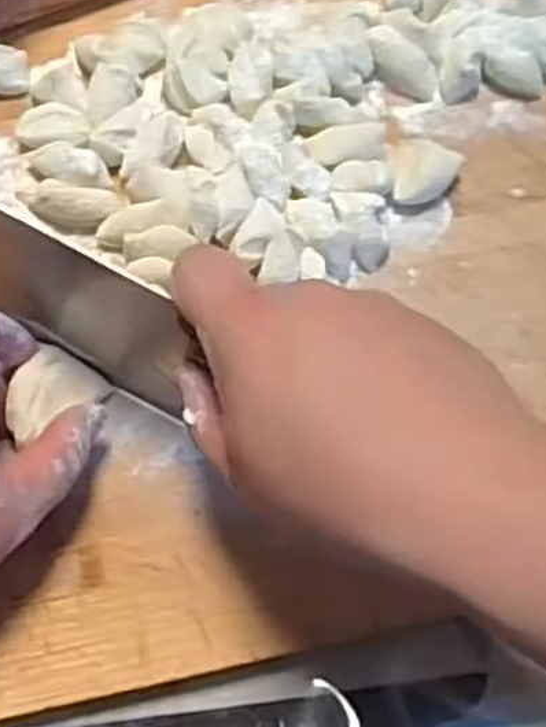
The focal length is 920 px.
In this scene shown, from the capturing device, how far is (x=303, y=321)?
10.77 inches

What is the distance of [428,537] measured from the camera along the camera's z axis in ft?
0.833

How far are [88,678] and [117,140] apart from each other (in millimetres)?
225

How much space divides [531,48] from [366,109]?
0.089 meters

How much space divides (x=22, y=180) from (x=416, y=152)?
18.3cm

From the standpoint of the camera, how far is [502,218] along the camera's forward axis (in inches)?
17.77

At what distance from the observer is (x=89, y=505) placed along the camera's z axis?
0.365 metres

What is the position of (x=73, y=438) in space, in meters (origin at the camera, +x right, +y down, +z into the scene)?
(-0.073, 0.027, 0.332)

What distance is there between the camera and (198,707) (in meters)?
0.362

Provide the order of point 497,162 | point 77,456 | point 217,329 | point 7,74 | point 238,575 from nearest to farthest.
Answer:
point 217,329, point 77,456, point 238,575, point 7,74, point 497,162

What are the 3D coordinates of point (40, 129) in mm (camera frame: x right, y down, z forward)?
(-108, -108, 408)

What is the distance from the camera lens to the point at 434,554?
0.253m

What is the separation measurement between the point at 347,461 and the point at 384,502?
0.014 meters

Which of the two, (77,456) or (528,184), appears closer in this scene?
(77,456)

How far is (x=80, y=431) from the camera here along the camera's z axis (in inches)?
13.20

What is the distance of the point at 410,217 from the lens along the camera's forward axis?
0.442 m

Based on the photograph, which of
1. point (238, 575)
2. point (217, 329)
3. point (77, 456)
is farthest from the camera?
point (238, 575)

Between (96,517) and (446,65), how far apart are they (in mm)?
275

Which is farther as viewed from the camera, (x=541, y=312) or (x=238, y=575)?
(x=541, y=312)

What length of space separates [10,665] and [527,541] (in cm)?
19.4

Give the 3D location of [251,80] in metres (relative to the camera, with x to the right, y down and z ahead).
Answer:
(-0.010, -0.136, 0.435)

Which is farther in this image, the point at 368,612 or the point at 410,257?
the point at 410,257

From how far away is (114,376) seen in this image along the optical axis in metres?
0.378
